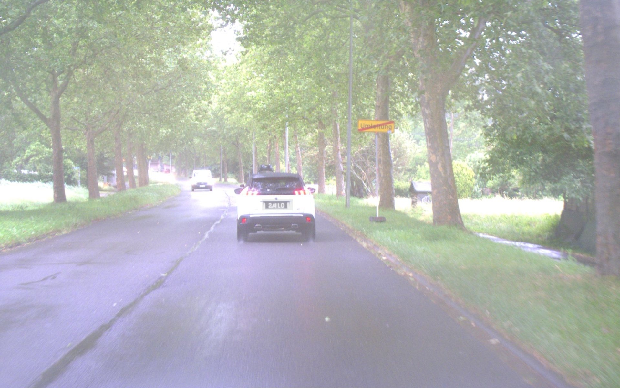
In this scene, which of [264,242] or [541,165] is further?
[541,165]

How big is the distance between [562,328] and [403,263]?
886cm

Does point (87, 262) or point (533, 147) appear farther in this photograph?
point (533, 147)

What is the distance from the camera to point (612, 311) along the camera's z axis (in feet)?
35.9

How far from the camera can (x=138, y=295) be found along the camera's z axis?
14.0 metres

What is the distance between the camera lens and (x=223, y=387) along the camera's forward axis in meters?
8.04

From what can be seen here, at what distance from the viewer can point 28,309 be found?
1249 centimetres

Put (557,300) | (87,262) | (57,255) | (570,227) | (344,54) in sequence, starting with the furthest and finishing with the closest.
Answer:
(344,54)
(570,227)
(57,255)
(87,262)
(557,300)

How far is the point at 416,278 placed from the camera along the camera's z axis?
16.4 metres

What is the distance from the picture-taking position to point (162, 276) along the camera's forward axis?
16.8 m

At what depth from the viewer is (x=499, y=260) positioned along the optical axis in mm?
16811

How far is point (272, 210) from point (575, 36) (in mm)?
7925

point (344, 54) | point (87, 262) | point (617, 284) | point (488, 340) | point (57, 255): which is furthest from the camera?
point (344, 54)

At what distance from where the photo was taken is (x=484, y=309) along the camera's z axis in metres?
11.9

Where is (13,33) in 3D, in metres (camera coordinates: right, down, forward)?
(-9.67, -5.09, 36.32)

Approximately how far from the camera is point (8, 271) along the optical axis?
57.4ft

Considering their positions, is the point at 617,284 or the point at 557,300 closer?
the point at 557,300

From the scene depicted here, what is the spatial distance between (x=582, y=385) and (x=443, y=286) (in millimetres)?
6838

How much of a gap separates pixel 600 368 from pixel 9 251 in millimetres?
16168

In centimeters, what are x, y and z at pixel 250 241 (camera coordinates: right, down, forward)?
(-124, 109, 2379)

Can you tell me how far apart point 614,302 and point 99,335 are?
5424 mm

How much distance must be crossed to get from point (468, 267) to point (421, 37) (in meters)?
15.4

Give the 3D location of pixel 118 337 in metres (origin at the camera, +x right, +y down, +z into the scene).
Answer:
(-1.79, 1.38, 10.44)
